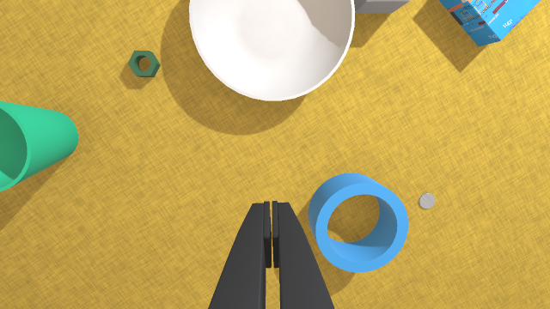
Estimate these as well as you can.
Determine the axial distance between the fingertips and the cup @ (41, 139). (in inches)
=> ~5.9 in
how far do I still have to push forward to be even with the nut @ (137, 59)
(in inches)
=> ~9.7 in
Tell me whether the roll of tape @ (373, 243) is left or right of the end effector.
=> right
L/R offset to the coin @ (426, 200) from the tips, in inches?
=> right 7.4 in
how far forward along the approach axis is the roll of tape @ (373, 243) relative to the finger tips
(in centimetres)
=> ~14.1 cm
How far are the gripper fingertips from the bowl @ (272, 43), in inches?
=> ~10.6 in
